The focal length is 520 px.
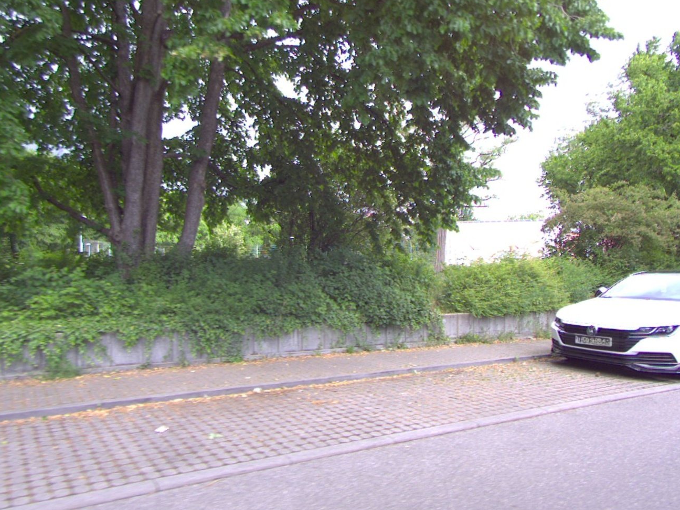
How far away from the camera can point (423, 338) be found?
9.13 meters

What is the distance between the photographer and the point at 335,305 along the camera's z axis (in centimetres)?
851

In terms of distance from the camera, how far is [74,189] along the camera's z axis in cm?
1238

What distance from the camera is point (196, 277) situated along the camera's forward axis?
323 inches

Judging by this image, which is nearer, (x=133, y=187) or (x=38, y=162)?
(x=133, y=187)

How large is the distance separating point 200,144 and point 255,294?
332 centimetres

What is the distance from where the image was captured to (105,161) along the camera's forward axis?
30.3ft

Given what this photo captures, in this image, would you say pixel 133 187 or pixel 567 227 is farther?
pixel 567 227

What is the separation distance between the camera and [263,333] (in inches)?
300

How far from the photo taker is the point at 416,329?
30.2 ft

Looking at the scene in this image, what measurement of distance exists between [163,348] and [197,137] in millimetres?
4257

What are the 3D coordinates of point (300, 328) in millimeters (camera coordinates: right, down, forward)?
(-612, 1087, 7894)

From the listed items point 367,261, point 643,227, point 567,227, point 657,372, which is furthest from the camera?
point 567,227

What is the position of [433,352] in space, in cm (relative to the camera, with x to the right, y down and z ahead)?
(143, 145, 815)

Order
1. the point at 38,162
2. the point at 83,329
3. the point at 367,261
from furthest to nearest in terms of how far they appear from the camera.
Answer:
the point at 38,162 > the point at 367,261 > the point at 83,329

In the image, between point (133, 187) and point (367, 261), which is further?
point (367, 261)

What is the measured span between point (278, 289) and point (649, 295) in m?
5.38

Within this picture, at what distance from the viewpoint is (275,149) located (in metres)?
10.9

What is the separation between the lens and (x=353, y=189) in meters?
13.2

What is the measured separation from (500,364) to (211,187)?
692 centimetres

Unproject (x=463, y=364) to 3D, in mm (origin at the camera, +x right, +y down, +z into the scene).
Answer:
(1751, 1518, 7631)

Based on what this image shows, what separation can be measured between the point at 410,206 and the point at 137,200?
17.7 feet

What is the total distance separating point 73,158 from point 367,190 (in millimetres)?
6563
